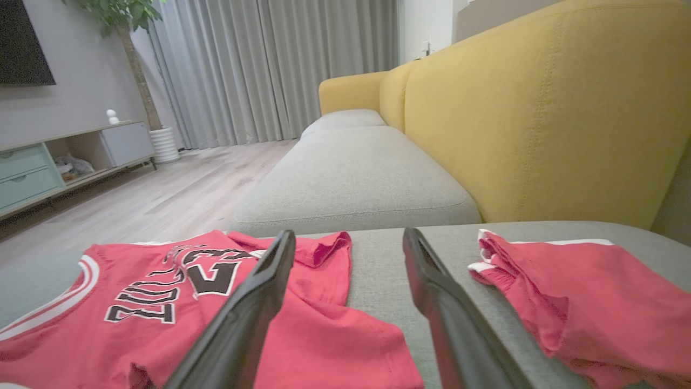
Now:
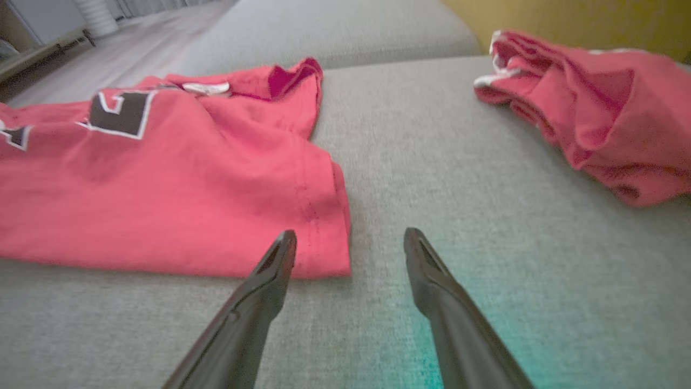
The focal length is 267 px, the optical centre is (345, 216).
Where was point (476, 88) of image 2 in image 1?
[470, 270]
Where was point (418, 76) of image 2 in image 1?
hidden
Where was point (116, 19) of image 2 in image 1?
[179, 150]
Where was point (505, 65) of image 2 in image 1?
[489, 256]
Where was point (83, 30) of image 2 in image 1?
[150, 157]
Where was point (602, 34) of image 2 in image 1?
[577, 203]
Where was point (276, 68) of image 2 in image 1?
[320, 245]
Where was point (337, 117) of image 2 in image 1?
[364, 288]
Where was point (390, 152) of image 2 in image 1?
[406, 328]
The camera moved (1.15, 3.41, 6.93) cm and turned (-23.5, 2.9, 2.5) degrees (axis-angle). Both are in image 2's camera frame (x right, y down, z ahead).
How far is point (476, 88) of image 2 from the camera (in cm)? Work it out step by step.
In image 1: (470, 270)
Lens distortion: small
Without the rotation = (470, 270) rotated by (23.5, -2.9, -2.5) degrees = (454, 154)
Shift in y = 154 - 88 = 66 px
Pixels from centre = 154 - 216 = -62 px
Depth = (focal length * move down - pixels from centre * move ahead) / shift = (267 * 3.41 - (-62) * 6.93) / 66 = (910.47 - (-429.66)) / 66 = 1340.13 / 66 = 20.3 cm
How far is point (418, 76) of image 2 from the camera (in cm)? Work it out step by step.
In image 1: hidden, so can't triangulate
Estimated depth ≈ 24.3 cm
